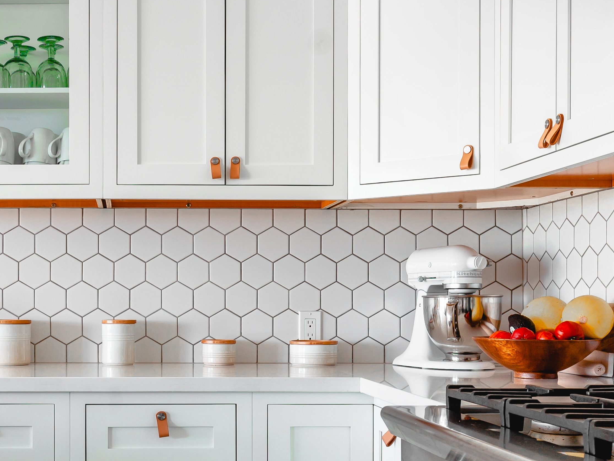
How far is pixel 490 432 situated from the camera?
1069 mm

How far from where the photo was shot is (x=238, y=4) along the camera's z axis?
243cm

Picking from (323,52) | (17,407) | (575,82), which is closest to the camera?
(575,82)

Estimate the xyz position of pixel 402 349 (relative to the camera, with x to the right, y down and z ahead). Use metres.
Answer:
(0.31, 0.39, 2.74)

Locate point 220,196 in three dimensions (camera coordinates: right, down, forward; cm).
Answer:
(-25, -10, 241)

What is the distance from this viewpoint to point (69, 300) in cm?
268

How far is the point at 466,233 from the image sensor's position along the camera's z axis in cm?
278

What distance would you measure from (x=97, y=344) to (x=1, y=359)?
0.33m

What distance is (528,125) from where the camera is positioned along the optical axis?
190 cm

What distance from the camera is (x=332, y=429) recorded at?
83.9 inches

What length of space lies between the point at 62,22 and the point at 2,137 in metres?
0.38

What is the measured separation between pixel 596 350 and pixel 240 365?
3.55ft

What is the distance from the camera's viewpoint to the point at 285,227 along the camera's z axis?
9.02 ft

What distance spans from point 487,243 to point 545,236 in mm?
209

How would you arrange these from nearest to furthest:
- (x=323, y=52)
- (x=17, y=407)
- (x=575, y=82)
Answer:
(x=575, y=82) → (x=17, y=407) → (x=323, y=52)

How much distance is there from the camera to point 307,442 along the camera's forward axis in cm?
212

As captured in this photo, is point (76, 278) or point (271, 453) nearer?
point (271, 453)

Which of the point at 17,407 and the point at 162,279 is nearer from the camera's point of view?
the point at 17,407

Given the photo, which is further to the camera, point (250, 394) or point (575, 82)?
point (250, 394)

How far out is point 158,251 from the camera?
2.71 meters

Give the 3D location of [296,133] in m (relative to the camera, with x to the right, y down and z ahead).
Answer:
(-0.03, -0.28, 2.43)

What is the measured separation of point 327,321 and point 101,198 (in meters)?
0.83

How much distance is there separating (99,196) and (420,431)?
1.47 metres
